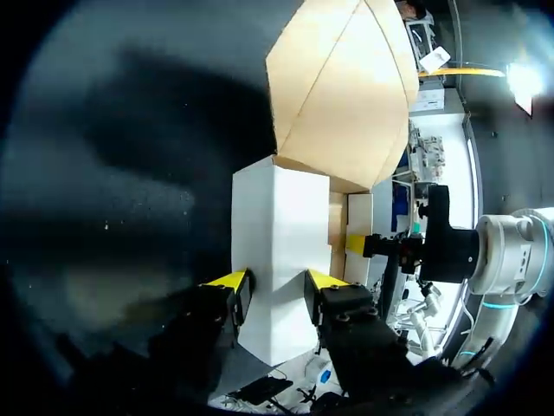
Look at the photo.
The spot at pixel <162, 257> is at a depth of 9 centimetres.
